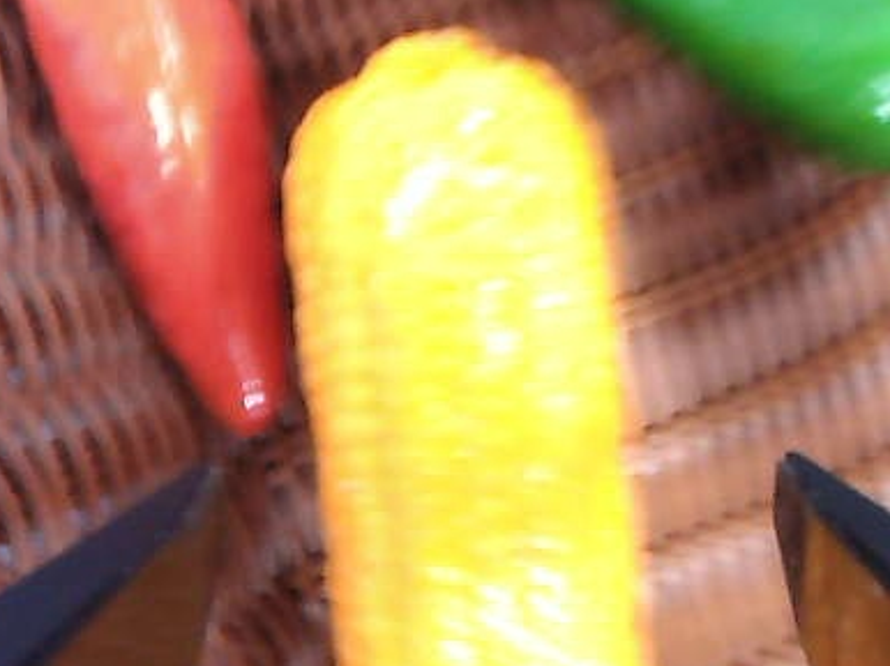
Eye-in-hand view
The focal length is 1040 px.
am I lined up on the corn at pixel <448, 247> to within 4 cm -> yes
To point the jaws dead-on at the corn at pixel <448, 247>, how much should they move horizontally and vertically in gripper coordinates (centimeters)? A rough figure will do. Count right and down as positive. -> [-1, -2]
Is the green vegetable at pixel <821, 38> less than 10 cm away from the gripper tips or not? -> yes
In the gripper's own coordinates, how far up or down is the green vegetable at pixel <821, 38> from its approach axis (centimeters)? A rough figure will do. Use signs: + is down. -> -4
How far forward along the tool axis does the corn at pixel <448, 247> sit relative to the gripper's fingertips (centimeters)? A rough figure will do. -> 3
